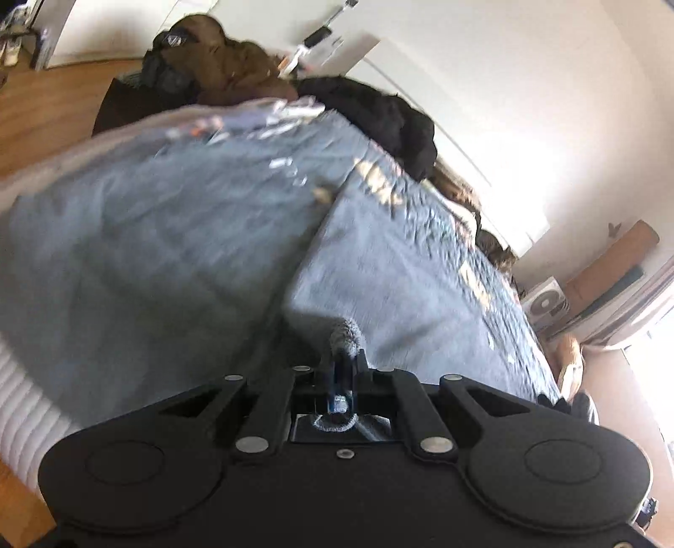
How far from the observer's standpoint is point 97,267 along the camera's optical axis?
0.662 ft

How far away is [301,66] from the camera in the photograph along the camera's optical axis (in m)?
1.55

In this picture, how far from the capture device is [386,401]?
0.10 metres

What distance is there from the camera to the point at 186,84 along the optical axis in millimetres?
726

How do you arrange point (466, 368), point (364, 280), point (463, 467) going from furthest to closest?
point (466, 368) > point (364, 280) > point (463, 467)

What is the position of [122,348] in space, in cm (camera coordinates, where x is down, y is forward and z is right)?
(5.4, 19.1, -16.8)

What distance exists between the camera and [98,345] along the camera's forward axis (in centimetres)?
17.6

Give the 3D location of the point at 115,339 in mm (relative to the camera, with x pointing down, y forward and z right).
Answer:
(47, 189, -174)

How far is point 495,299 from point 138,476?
4.492 feet

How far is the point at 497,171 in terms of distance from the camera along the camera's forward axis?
69.96 inches

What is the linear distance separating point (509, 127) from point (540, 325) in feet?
4.70

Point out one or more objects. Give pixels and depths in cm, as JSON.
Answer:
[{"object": "brown jacket", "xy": [236, 71], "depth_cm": 84.6}, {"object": "fluffy grey-blue fleece garment", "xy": [404, 269], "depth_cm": 60.5}]

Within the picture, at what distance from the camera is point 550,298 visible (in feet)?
6.33

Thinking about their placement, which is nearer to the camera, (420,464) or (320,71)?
(420,464)

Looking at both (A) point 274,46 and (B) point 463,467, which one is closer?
(B) point 463,467

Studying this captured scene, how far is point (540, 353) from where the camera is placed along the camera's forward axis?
1.32 m

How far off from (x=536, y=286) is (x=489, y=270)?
78.7cm

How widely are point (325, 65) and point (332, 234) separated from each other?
5.559ft
